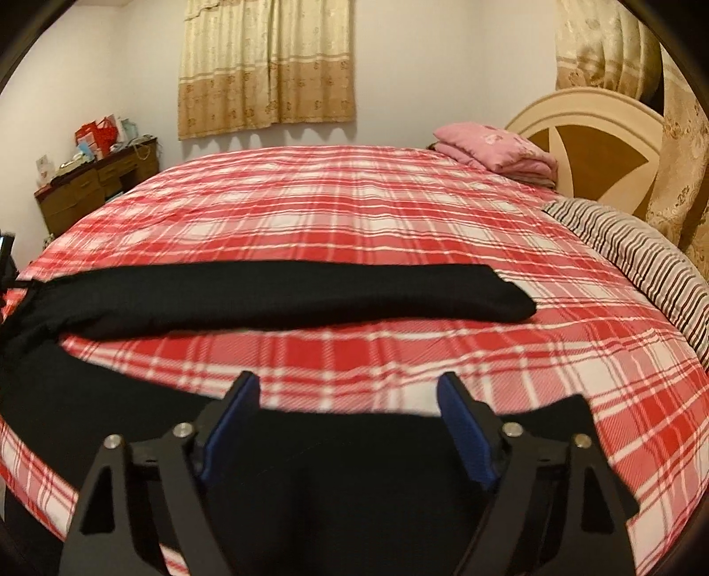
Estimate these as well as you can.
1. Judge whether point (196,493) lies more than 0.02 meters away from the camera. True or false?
True.
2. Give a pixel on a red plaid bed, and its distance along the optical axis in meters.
(354,212), 0.48 meters
